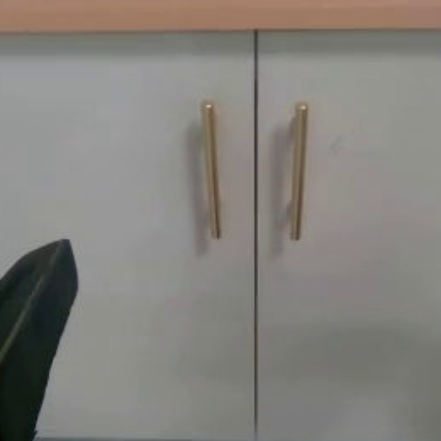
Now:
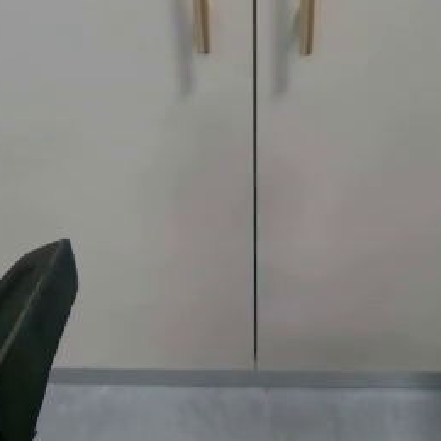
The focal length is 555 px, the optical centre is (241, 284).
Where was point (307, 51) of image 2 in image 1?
[297, 236]
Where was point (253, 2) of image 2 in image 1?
[254, 197]
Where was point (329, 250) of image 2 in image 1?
[316, 356]
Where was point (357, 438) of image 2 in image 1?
out of view
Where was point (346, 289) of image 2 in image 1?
[331, 383]
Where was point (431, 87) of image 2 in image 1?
[396, 250]
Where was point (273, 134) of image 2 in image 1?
[270, 280]
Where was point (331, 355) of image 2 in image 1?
[319, 429]
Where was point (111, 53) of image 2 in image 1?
[141, 228]
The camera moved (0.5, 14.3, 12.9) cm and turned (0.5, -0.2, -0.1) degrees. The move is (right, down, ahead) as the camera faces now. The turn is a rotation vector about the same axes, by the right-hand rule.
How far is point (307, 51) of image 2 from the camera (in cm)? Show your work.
In image 1: (297, 236)
Lens distortion: small
With the camera's turn undone = (297, 236) rotated by (-0.5, 0.2, 0.1) degrees = (299, 241)
Shift in y = 241 - 51 = 190 px
Pixels from centre = 241 - 284 = -43 px
Depth = (focal length * move down - pixels from centre * move ahead) / shift = (555 * 14.3 - (-43) * 12.9) / 190 = (7936.5 - (-554.7)) / 190 = 8491.2 / 190 = 44.7 cm
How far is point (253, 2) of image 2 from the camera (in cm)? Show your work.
In image 1: (254, 197)
Lens distortion: small
With the camera's turn undone = (254, 197) rotated by (-0.5, 0.2, 0.1) degrees = (256, 202)
Shift in y = 202 - 2 = 200 px
Pixels from centre = 202 - 284 = -82 px
Depth = (focal length * move down - pixels from centre * move ahead) / shift = (555 * 14.3 - (-82) * 12.9) / 200 = (7936.5 - (-1057.8)) / 200 = 8994.3 / 200 = 45.0 cm
